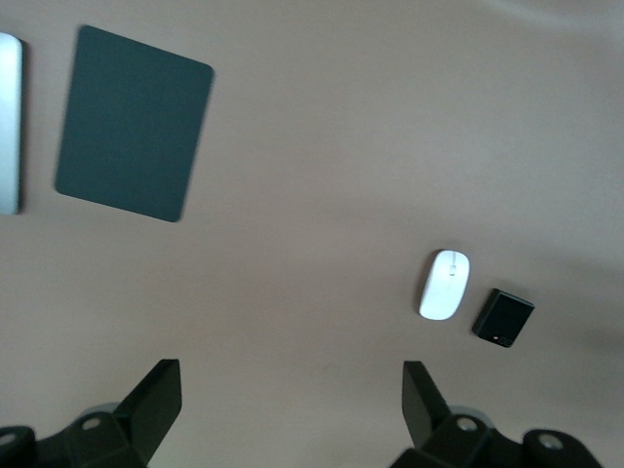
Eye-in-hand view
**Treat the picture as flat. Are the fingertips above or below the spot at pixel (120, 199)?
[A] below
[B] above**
[A] below

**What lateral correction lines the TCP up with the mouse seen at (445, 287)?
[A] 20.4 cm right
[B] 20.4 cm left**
[A] 20.4 cm right

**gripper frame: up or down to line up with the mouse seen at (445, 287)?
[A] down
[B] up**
[A] down

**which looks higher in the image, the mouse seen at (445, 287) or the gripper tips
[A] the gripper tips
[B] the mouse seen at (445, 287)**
[B] the mouse seen at (445, 287)

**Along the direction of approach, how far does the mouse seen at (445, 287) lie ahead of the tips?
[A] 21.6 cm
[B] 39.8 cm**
[B] 39.8 cm

